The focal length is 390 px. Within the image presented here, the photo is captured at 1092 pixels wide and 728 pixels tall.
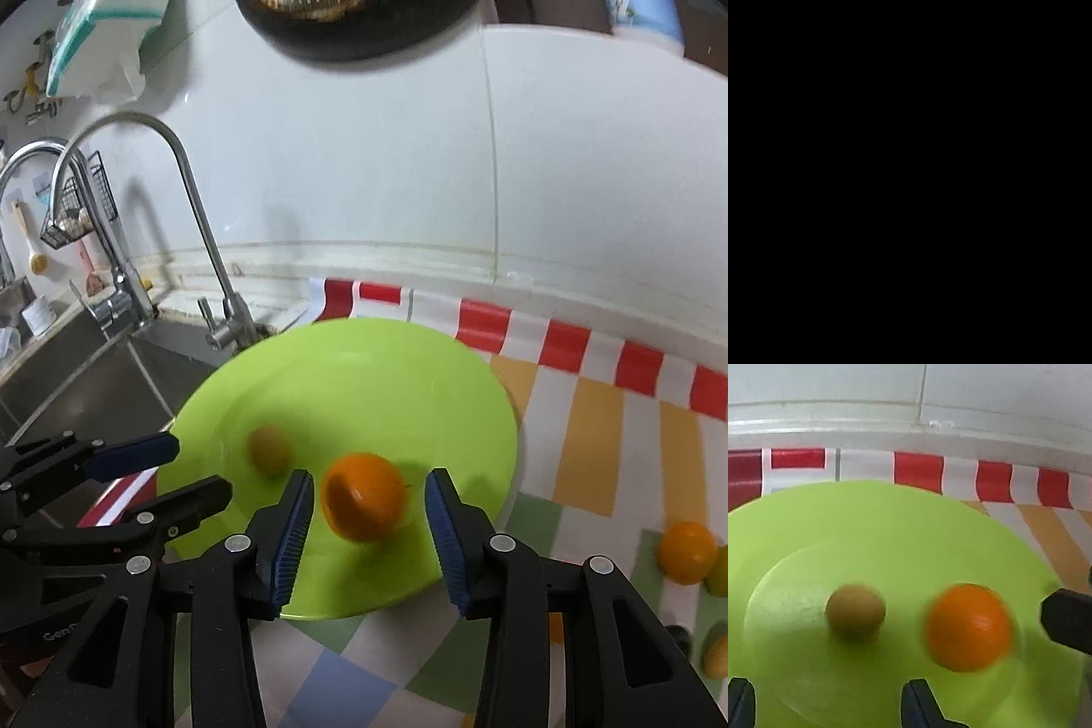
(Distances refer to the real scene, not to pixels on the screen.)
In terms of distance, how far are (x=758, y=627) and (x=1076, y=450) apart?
1.071ft

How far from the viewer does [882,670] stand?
0.584ft

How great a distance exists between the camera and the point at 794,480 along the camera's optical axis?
0.293 metres

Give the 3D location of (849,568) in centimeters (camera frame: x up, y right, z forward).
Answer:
(-1.3, -3.5, 22.5)

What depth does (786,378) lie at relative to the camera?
0.891ft

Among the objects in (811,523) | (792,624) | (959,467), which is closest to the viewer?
(792,624)

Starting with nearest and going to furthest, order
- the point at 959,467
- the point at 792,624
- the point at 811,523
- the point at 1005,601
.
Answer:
the point at 792,624 → the point at 1005,601 → the point at 811,523 → the point at 959,467

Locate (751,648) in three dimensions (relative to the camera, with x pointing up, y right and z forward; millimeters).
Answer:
(-48, -74, 171)

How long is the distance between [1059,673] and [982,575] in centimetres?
7.9

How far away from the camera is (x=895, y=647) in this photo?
189 millimetres

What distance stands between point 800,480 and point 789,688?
180 mm

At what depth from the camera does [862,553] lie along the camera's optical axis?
0.774 feet

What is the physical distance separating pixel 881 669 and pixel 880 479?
0.569 feet

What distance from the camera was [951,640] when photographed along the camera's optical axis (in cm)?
17.8

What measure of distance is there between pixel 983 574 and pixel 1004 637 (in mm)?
58

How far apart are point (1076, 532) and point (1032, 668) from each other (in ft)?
0.566

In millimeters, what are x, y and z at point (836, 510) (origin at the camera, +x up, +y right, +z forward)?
(24, -47, 253)

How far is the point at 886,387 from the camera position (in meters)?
0.296

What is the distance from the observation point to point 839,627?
18.1 cm

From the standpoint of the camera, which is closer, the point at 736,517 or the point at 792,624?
the point at 792,624

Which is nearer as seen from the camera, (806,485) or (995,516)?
(806,485)

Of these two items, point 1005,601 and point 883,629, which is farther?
point 1005,601

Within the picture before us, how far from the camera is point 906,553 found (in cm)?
24.4
